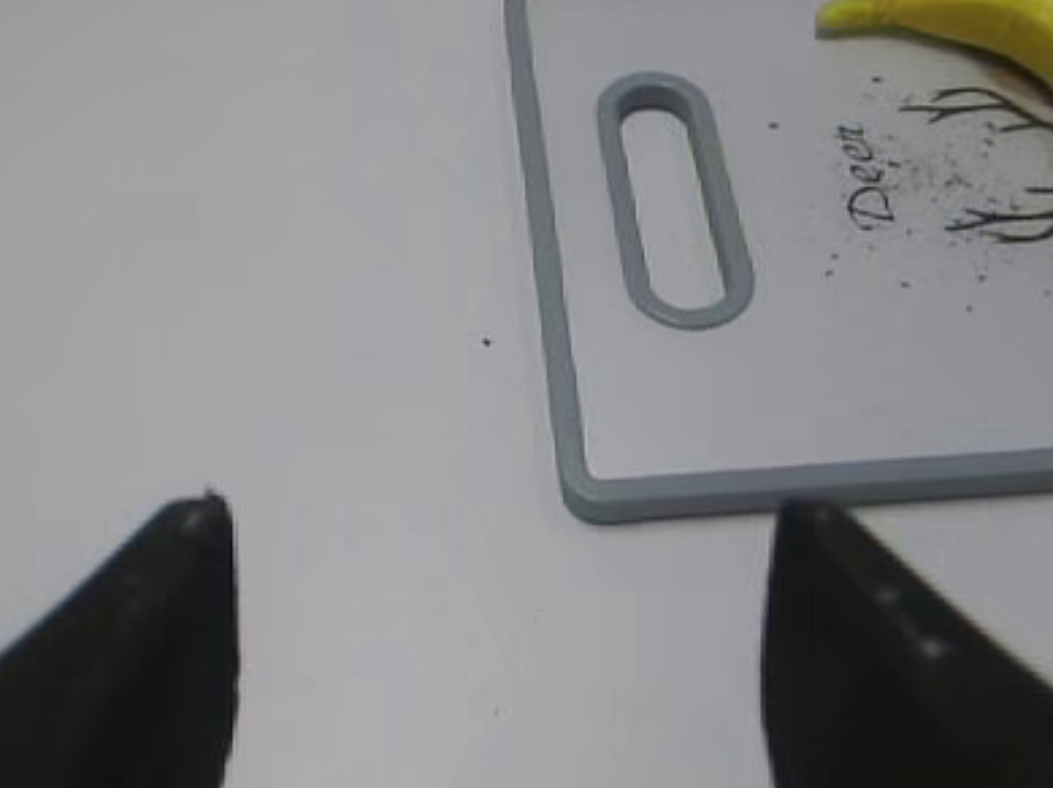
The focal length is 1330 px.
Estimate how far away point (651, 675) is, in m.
0.339
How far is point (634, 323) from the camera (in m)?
0.401
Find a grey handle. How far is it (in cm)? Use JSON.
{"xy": [645, 90], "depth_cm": 46.4}
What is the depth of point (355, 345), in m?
0.406
